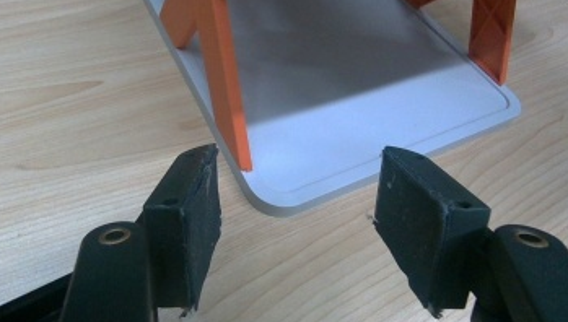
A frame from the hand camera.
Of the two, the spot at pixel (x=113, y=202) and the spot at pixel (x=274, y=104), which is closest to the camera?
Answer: spot at pixel (x=113, y=202)
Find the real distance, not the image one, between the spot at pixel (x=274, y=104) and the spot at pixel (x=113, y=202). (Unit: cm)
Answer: 11.6
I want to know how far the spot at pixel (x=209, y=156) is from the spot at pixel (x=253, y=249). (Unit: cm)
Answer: 10.0
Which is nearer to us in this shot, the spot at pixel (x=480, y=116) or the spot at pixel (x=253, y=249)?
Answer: spot at pixel (x=253, y=249)
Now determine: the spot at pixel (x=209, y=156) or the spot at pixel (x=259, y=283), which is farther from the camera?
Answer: spot at pixel (x=259, y=283)
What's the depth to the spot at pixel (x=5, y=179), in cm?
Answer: 17.8
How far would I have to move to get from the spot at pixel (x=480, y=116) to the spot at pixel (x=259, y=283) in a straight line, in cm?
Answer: 21.2
